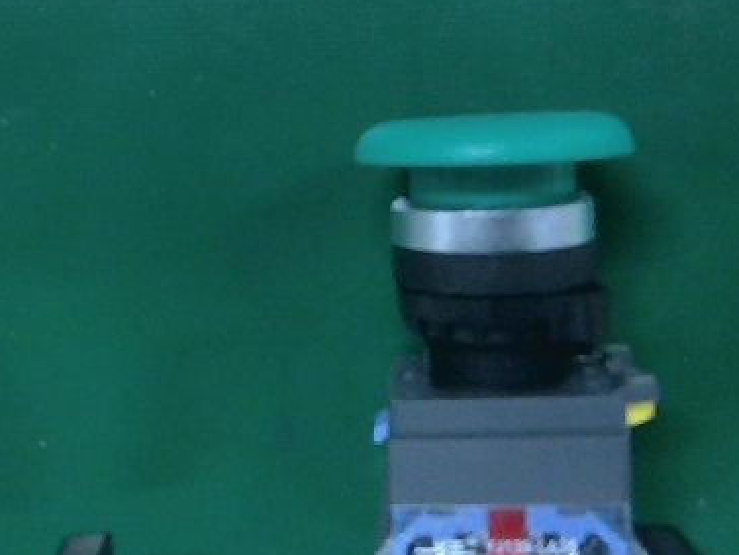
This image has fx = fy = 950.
How far would I have to move to get from point (x=711, y=166) to point (x=315, y=486) in a straight line, in m?
Answer:
About 0.082 m apart.
Depth estimate for point (x=721, y=466), please. (in m)
Answer:
0.160 m or so.
Depth estimate for point (x=474, y=329), please. (in m)
Answer:
Close to 0.134 m.
What distance separates point (x=315, y=486) from the camera, in m?
Answer:
Roughly 0.160 m.
Camera distance of point (x=409, y=482), in m?
Answer:
Its depth is about 0.132 m.
please estimate depth for point (x=711, y=166)
(in m)
Answer:
The depth is 0.153 m.
Estimate how far point (x=474, y=329) lies from point (x=615, y=435) in the physical scene. (in m)
Answer:
Best guess: 0.023 m.
Guess how far point (x=92, y=462) is from the lens. (in m)
Answer:
Its depth is about 0.159 m.
